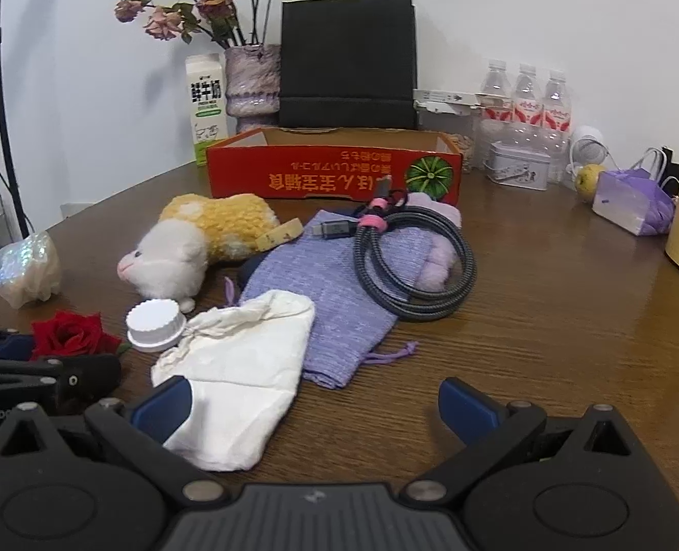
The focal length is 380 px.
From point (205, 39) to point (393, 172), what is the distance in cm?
66.7

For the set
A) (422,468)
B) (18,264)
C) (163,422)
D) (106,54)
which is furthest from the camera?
(106,54)

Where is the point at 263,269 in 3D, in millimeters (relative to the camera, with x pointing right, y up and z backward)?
(-50, 4, -251)

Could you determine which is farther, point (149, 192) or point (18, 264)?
point (149, 192)

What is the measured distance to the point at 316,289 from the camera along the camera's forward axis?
0.785 feet

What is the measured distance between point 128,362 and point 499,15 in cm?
81.7

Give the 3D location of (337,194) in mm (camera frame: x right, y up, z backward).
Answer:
(-2, 103, -474)

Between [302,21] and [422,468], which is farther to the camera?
[302,21]

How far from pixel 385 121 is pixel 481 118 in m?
0.180

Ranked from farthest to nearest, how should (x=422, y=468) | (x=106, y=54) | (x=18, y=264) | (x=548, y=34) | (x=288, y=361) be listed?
1. (x=106, y=54)
2. (x=548, y=34)
3. (x=18, y=264)
4. (x=288, y=361)
5. (x=422, y=468)

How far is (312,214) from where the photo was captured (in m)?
0.434

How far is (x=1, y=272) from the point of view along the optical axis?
0.730 feet

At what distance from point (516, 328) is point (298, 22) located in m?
0.655

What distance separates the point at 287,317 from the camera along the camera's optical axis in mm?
214

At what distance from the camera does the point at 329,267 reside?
25.4 centimetres

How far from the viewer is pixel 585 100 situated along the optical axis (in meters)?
0.595

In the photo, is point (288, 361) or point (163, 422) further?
point (288, 361)

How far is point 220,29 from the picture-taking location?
24.57 inches

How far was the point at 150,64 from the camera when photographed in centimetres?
81.2

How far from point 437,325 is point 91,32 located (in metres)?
1.252

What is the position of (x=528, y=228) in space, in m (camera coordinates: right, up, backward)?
(0.229, 0.058, -0.418)

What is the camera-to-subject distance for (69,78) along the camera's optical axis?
0.881 meters

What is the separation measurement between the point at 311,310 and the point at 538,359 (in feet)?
0.482
